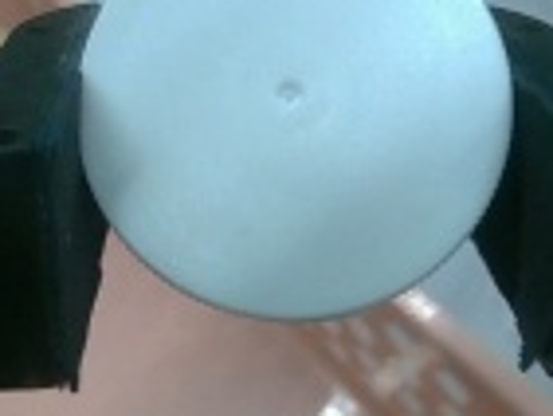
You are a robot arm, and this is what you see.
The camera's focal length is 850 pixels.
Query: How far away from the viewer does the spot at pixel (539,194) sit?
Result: 91 millimeters.
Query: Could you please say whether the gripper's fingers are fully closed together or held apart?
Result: The fingers are held apart.
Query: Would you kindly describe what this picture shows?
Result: A pale, light-blue round object with a small mark near its middle sits between two black gripper fingers, above a blurry pinkish and grey background with a brown-and-white patterned strip.
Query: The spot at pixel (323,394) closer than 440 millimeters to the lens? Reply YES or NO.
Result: YES.
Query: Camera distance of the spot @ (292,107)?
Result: 92 millimeters.
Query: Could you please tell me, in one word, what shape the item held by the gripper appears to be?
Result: Round
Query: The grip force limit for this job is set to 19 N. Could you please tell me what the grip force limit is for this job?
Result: 19 N
